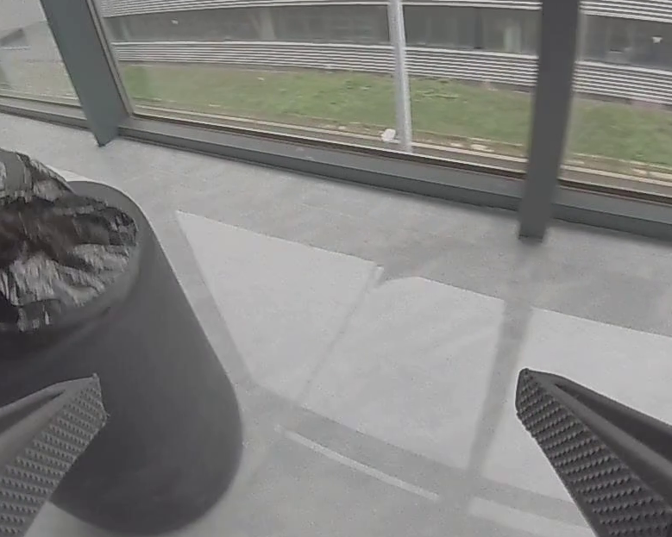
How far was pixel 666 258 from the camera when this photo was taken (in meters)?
0.777

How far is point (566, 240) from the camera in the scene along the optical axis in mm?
862

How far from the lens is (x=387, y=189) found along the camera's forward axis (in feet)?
3.491

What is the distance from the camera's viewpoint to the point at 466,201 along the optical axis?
3.205 ft

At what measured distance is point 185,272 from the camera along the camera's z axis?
3.149 ft

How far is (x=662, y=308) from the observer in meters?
0.718
